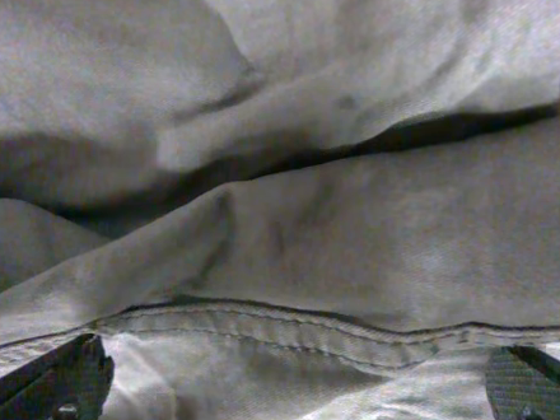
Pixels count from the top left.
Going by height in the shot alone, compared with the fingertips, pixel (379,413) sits lower.
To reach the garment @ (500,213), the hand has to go right.
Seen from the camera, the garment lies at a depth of 68 millimetres.
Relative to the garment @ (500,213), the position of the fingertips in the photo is lower.
